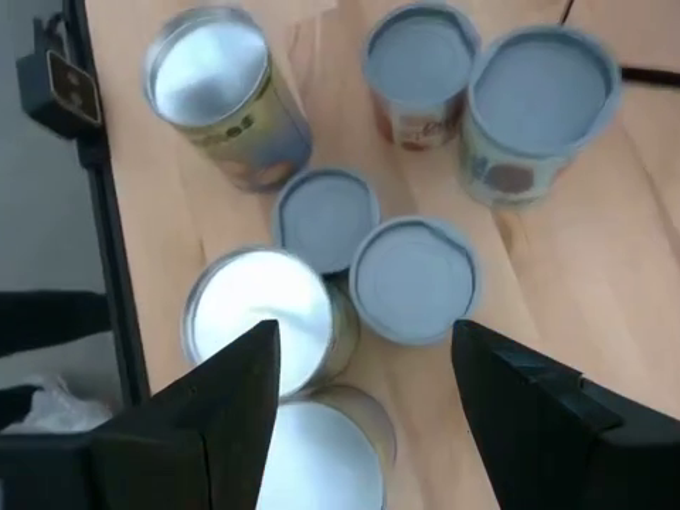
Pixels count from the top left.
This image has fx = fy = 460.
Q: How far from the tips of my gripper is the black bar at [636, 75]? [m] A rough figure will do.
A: 0.28 m.
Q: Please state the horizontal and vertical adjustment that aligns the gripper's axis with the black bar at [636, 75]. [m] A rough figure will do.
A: 0.18 m right, then 0.06 m up.
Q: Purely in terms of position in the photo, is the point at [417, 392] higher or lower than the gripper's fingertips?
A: Lower.
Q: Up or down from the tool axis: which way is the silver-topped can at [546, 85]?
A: Up.
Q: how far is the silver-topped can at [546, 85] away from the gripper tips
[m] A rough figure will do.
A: 0.17 m.
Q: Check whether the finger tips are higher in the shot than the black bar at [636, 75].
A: No.
